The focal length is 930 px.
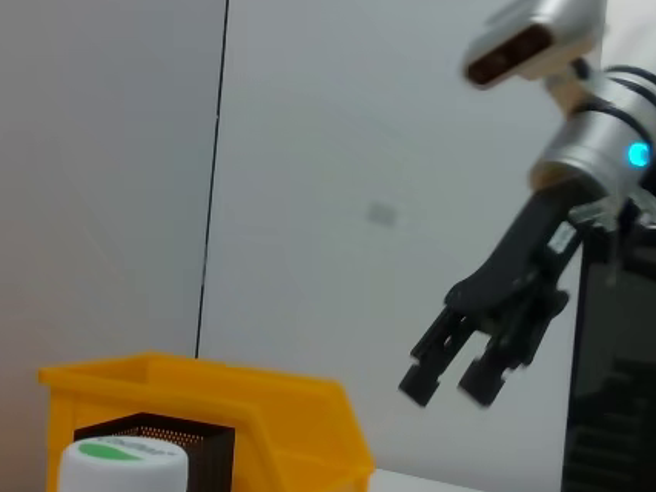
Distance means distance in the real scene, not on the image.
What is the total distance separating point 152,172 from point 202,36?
0.165 meters

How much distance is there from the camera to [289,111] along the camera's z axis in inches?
39.02

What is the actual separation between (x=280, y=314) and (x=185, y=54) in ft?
0.943

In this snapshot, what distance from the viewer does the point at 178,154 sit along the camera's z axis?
95.3cm

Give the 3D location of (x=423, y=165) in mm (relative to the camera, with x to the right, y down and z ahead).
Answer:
(96, -81, 944)

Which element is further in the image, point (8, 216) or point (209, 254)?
point (209, 254)

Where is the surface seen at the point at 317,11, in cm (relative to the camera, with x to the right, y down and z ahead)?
(-1.1, -24.6, 98.2)

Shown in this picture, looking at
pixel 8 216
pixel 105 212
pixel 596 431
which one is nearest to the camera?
pixel 8 216

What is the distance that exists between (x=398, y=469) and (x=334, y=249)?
0.768 ft

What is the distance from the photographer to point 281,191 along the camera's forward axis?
99.4 cm

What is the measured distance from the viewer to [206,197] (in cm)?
101.5

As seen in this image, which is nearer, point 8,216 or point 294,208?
point 8,216

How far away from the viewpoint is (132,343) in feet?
2.966

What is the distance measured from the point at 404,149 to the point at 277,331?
0.772ft

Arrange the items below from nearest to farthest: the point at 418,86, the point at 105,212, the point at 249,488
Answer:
the point at 249,488 < the point at 105,212 < the point at 418,86

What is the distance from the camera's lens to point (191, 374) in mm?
763

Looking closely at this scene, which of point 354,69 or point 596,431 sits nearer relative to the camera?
point 354,69

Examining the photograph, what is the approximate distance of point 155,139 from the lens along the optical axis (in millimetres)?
911

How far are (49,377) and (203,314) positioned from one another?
0.365 m

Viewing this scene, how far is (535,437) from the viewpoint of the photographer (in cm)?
91.2

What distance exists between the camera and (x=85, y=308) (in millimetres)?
828

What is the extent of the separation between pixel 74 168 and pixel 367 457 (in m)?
0.347

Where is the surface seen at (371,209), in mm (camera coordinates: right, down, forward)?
(44, -37, 962)
